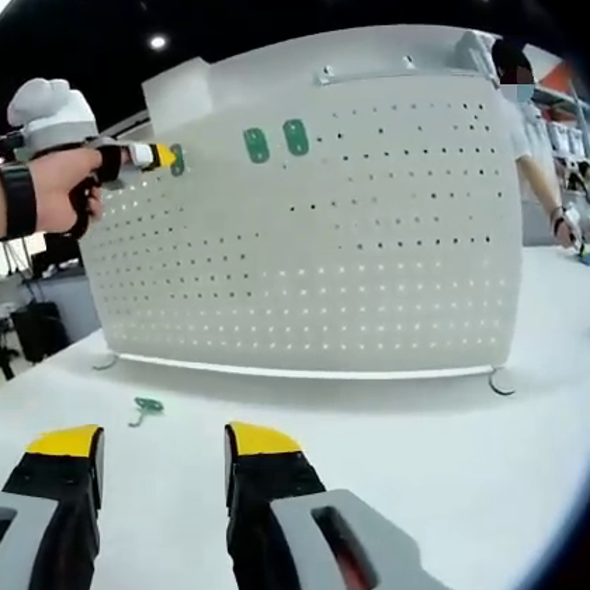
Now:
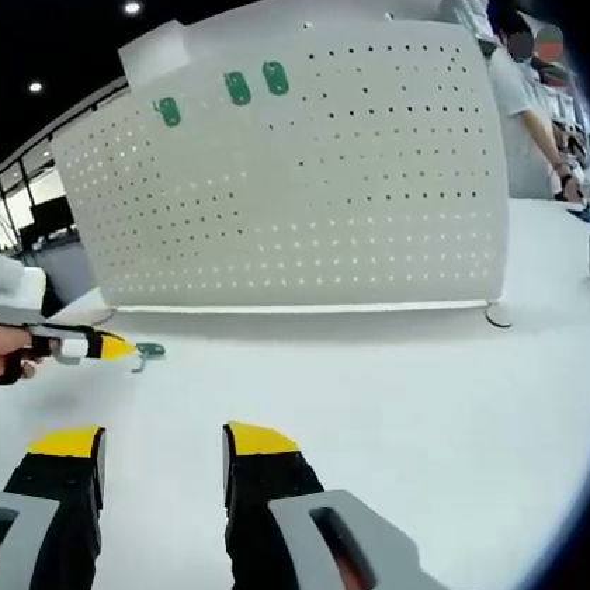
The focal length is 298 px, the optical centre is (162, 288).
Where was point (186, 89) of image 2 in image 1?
[206, 139]
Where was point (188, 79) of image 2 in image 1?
[209, 130]
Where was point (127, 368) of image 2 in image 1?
[124, 421]
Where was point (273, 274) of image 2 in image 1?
[279, 337]
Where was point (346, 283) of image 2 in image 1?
[352, 349]
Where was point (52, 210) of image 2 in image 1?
[64, 240]
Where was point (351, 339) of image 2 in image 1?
[352, 407]
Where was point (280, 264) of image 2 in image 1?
[287, 328]
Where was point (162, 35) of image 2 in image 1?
[185, 73]
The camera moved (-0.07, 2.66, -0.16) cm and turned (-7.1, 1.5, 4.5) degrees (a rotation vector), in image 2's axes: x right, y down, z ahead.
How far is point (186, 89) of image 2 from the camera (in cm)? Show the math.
In image 1: (206, 139)
Lens distortion: too large to triangulate
Depth by eye ≈ 33.1 cm
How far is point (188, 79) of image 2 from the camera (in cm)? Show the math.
In image 1: (209, 130)
Lens distortion: too large to triangulate
Depth by eye ≈ 32.1 cm
